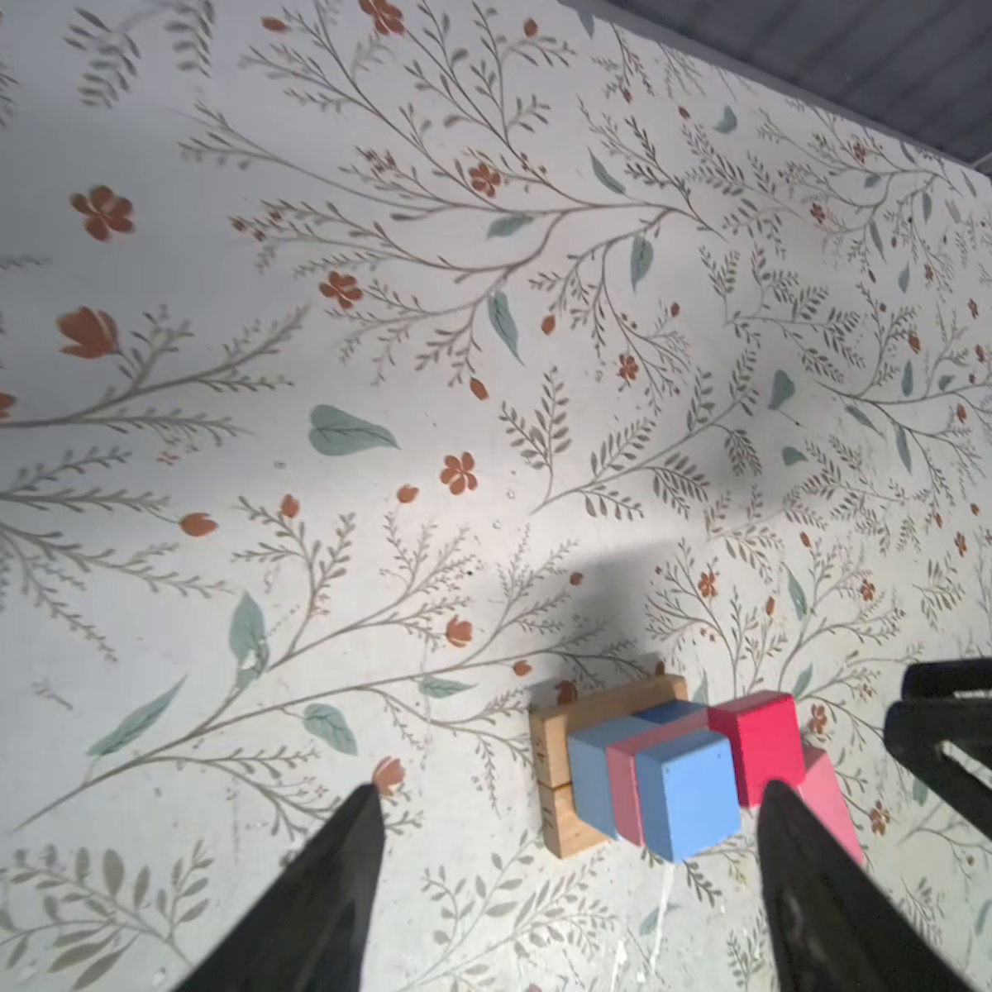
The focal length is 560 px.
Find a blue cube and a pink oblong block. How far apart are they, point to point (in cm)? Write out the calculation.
Blue cube: at (681, 770), depth ≈ 17.7 cm
Pink oblong block: at (621, 752), depth ≈ 19.2 cm
Offset across the image ≈ 1.8 cm
Depth offset = 19.2 − 17.7 = 1.5 cm
Total distance = √(offset across the image² + depth offset²) = √(1.8² + 1.5²) = 2.3 cm
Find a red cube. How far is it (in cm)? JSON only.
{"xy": [759, 725], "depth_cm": 19.6}
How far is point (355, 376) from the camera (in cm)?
21.9
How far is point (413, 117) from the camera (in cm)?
24.8
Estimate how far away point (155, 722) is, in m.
0.172
